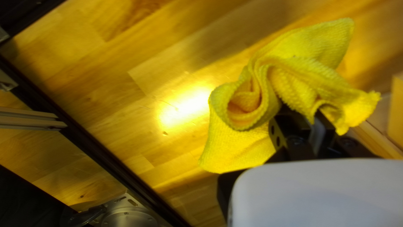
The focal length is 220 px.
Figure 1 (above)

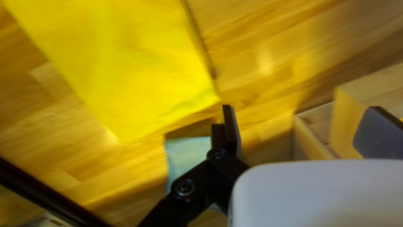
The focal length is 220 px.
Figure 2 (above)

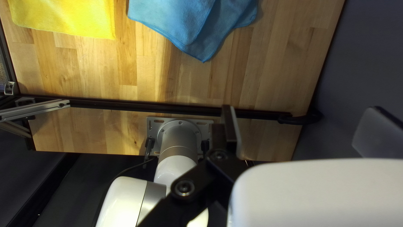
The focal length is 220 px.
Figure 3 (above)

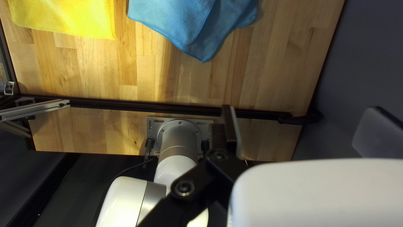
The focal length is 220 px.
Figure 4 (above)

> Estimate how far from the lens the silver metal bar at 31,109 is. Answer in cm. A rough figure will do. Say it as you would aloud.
Fifty centimetres.
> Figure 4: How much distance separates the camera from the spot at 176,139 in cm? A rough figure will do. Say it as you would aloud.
Fifty-two centimetres.
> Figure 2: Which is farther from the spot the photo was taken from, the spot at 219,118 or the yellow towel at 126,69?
The spot at 219,118.
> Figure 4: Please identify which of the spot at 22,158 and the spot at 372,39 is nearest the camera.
The spot at 372,39.
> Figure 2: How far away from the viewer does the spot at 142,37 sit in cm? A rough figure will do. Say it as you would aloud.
Twenty-five centimetres.
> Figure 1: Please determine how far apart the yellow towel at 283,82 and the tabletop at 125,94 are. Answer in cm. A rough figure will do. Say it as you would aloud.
Twenty-eight centimetres.
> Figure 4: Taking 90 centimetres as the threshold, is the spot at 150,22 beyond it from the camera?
No.
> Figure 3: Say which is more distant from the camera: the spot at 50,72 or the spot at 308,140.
The spot at 308,140.
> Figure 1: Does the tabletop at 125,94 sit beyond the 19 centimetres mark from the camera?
Yes.
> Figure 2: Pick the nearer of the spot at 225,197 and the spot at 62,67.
The spot at 225,197.
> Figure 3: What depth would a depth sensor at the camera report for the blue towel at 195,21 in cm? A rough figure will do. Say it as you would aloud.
Forty-nine centimetres.
